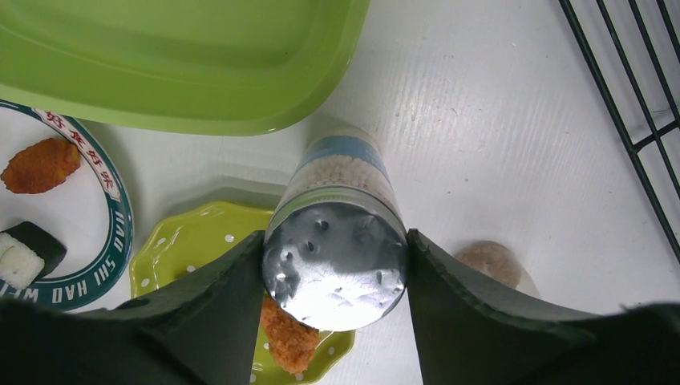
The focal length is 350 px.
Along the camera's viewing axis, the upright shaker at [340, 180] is 13 cm out.
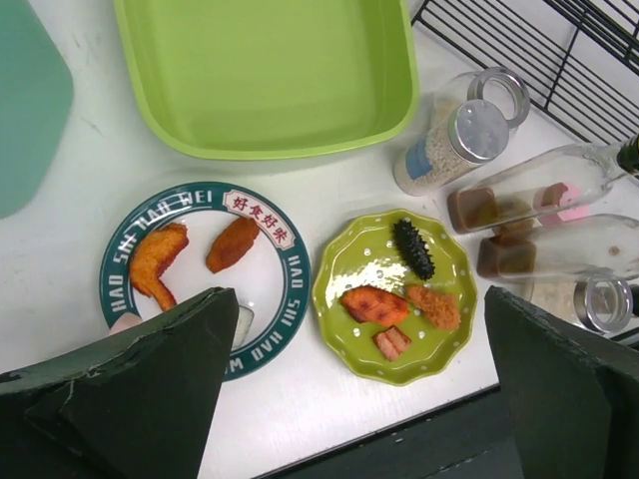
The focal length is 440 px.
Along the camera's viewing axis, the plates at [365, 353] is 48 cm out.
